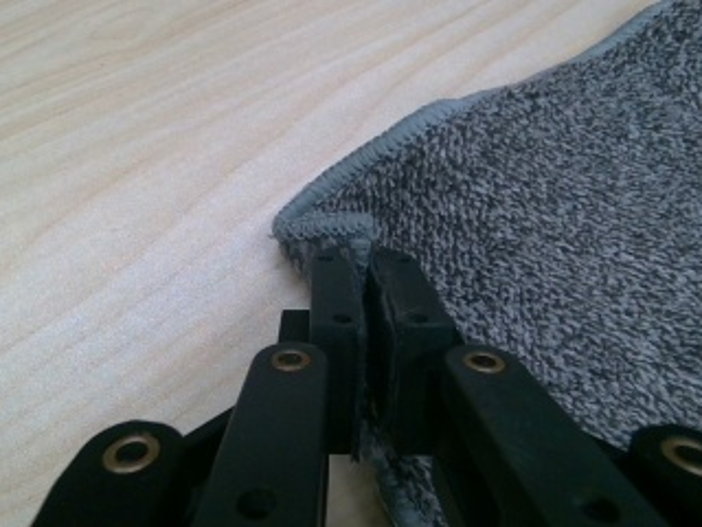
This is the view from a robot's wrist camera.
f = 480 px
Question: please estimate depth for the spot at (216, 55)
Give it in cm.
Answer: Somewhere near 14.2 cm.

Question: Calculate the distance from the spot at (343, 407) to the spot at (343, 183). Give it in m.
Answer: About 0.050 m, straight-line.

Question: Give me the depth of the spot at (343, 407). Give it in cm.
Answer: That's 7.7 cm.

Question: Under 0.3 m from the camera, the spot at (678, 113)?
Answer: yes

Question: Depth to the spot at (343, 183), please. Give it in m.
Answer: 0.105 m from the camera.

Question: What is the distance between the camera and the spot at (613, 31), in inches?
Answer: I'd estimate 6.0 in.

